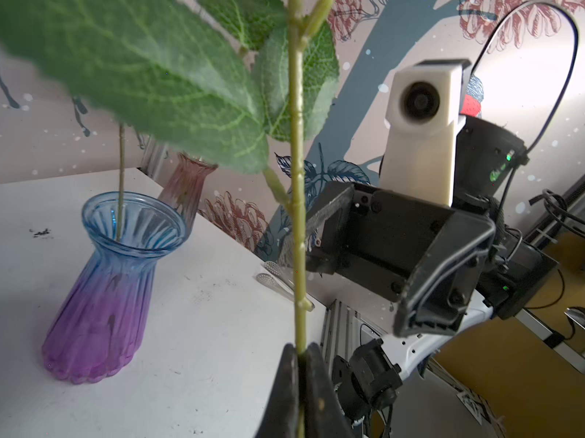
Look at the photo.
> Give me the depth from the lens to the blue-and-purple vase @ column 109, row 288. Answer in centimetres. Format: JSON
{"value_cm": 27.9}
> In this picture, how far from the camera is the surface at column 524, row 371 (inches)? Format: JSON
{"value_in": 28.1}
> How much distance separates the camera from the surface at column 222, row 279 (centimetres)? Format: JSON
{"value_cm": 59.7}
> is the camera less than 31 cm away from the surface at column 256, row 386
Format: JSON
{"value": false}
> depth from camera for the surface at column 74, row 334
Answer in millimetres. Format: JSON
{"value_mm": 296}
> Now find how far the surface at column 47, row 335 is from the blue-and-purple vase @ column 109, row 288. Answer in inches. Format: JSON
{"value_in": 4.7}
